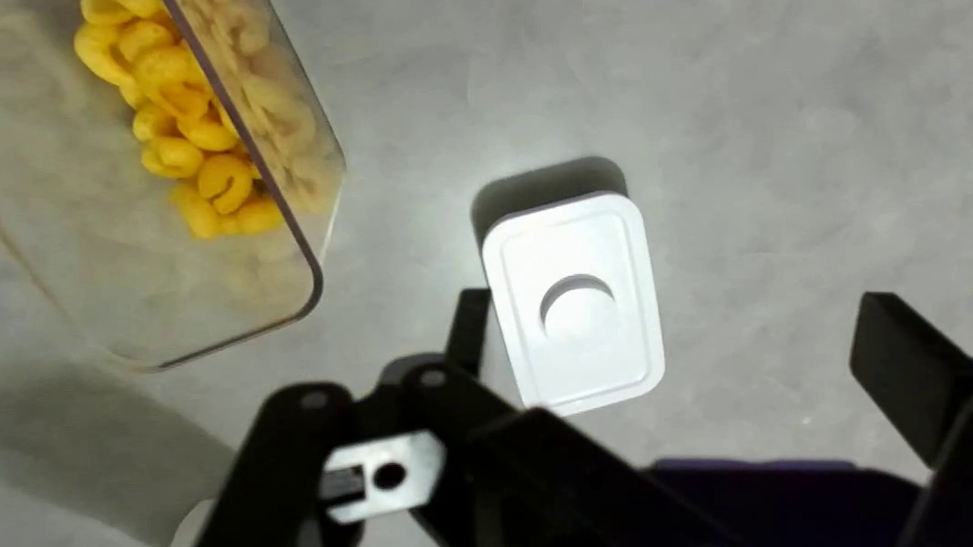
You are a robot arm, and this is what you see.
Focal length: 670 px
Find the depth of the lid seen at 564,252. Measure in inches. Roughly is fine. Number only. 18
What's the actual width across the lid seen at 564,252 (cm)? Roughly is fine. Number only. 11
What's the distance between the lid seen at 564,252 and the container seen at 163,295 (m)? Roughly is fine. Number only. 0.26
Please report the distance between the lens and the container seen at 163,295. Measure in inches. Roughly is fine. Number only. 17
